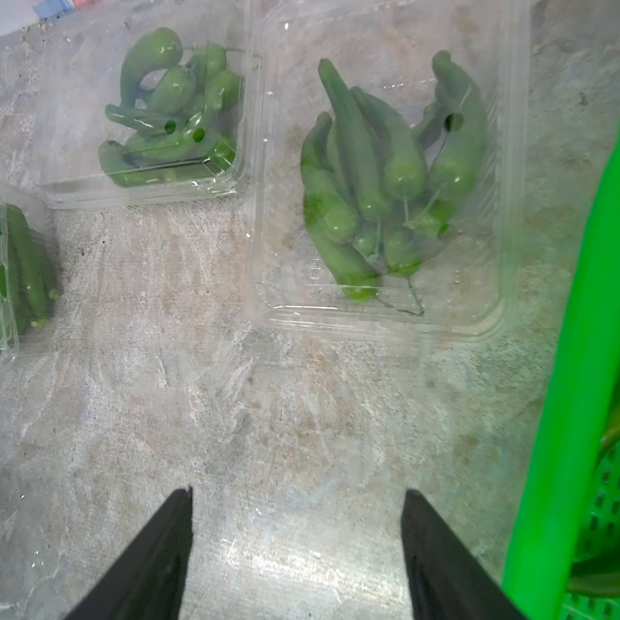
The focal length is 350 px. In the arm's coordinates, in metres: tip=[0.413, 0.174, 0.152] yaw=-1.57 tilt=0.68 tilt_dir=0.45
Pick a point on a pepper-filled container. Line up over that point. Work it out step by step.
Pepper-filled container: pixel (376, 322)
Where the gripper would land: (378, 424)
Error right in the picture ≈ 0.000 m
Error up in the picture ≈ 0.061 m
Picture right, in the arm's axes = (cos(yaw), sin(yaw)) = (cos(-1.57), sin(-1.57)) = (0.001, -1.000)
Picture up, in the arm's axes = (-sin(yaw), cos(yaw)) = (1.000, 0.001)
Move = error right × picture right + error up × picture up = 0.000 × (0.001, -1.000) + 0.061 × (1.000, 0.001) = (0.061, 0.000) m
Target = tip + move = (0.413, 0.174) + (0.061, 0.000) = (0.474, 0.174) m
Distance to move = √(0.061² + 0.000²) = 0.061 m
Lined up before moving (within 0.02 m)? 0.061 ≥ 0.02, so no
